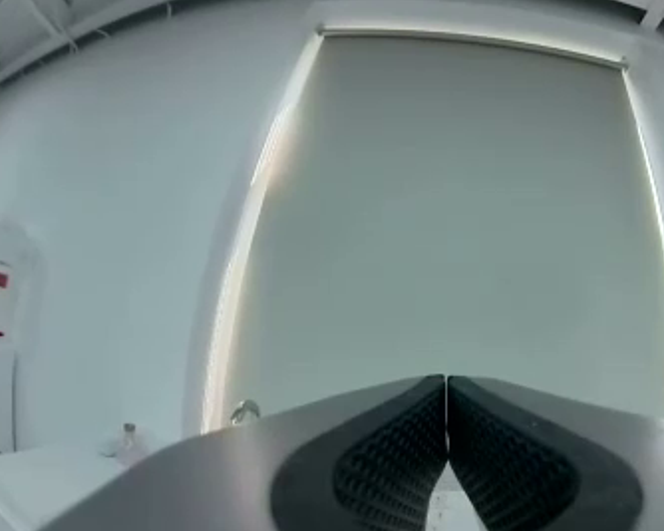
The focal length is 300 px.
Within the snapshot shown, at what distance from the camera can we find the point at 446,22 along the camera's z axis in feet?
3.65

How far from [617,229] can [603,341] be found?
0.44m

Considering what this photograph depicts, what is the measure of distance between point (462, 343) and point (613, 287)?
1.956 ft

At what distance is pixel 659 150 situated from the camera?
2.314 feet

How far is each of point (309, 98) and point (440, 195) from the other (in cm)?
75.0

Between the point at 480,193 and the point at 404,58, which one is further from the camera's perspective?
the point at 404,58

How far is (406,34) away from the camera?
1216mm

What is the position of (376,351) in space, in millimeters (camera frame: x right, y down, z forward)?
(129, 269, 937)

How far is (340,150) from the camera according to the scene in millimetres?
1148

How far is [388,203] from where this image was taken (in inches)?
40.98

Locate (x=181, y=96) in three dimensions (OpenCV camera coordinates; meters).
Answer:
(-0.715, -0.709, 1.262)

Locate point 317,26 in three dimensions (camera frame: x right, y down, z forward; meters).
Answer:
(-0.165, -1.193, 1.320)

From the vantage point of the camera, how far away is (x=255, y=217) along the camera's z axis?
3.825 ft

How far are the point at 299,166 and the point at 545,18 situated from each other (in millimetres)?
1347

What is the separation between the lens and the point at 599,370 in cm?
70.6

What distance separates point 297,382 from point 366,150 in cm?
85.9

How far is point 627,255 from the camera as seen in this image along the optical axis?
741mm

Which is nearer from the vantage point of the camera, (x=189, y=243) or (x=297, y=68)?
(x=189, y=243)

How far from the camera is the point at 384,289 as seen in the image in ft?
3.20

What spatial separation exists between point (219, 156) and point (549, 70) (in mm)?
1512
